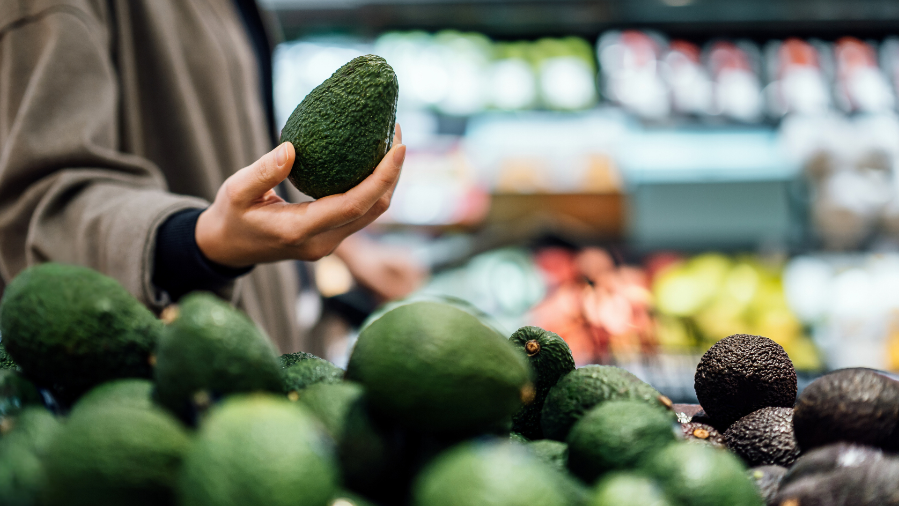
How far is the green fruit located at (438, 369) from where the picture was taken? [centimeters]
46.1
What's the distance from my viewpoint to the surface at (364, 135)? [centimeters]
64.4
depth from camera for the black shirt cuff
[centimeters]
77.0
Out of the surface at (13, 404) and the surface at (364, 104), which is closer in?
surface at (13, 404)
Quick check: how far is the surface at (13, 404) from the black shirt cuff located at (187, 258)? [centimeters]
30.4
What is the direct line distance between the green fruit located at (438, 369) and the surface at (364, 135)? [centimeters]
24.3
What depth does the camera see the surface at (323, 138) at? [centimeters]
64.1
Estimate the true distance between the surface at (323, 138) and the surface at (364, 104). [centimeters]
4.0
